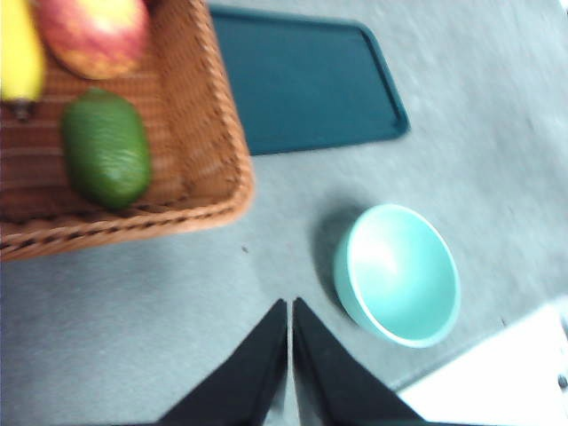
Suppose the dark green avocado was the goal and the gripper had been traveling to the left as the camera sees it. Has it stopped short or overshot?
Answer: stopped short
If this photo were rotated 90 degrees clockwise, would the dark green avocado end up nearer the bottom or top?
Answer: top
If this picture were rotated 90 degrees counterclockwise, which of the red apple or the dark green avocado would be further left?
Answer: the red apple
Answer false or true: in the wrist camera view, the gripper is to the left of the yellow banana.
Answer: false
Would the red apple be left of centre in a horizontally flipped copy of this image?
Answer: no
